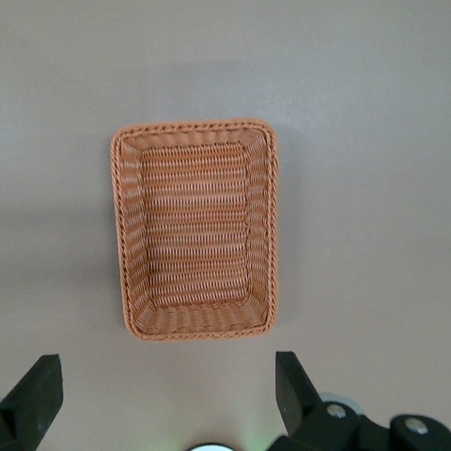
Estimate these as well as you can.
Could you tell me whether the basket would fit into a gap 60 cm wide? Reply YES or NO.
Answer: YES
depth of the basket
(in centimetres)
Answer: About 59.5 cm
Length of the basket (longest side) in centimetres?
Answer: About 34.0 cm
